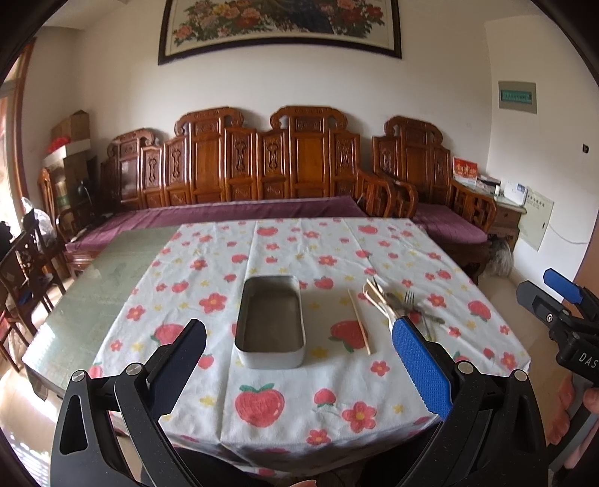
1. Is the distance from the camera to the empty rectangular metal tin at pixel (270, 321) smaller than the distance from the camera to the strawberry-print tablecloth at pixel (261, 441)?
No
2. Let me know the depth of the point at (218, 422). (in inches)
Around 10.9 in.
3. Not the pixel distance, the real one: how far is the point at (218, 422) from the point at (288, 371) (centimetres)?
My estimate is 15.7 cm.
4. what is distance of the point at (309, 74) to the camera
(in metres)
Around 1.233 m.
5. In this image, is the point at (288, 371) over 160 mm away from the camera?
Yes
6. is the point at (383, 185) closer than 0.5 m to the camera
No
